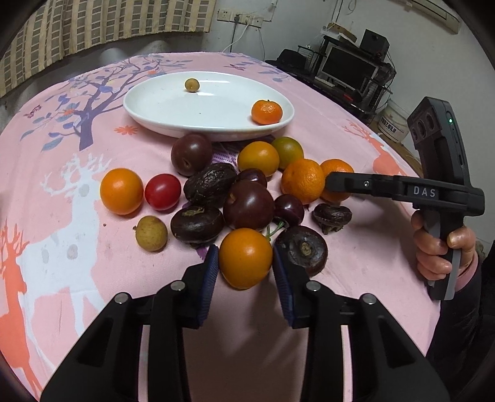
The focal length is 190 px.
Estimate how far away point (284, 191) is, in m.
0.175
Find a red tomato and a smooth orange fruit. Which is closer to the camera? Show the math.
Red tomato: at (162, 191), depth ≈ 13.5 cm
Smooth orange fruit: at (245, 258), depth ≈ 10.7 cm
Comparison: 10.7 < 13.5
Answer: smooth orange fruit
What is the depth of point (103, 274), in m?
0.103
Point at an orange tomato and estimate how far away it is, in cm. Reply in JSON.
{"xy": [121, 191], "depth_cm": 12.0}
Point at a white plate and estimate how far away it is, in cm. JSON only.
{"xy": [161, 104], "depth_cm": 24.6}
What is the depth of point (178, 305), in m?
0.068
